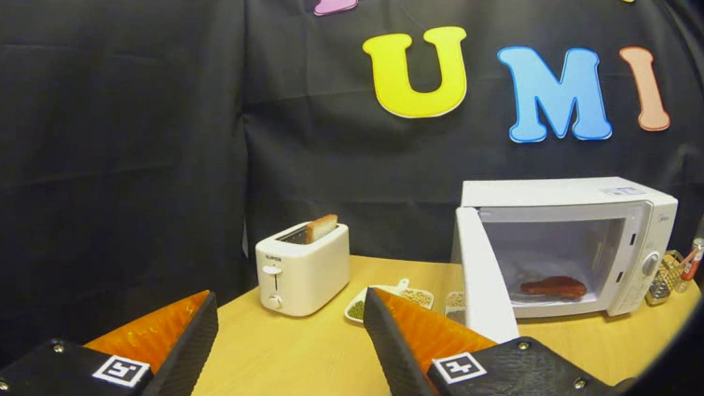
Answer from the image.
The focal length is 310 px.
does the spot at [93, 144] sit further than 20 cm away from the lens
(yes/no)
yes
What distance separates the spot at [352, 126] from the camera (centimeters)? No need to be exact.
89 cm
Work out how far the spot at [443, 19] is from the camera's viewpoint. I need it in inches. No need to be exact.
30 in
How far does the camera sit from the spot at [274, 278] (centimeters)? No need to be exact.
49 cm
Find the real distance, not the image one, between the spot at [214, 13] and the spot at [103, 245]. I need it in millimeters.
903 mm
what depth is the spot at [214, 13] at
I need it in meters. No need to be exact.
0.77 m
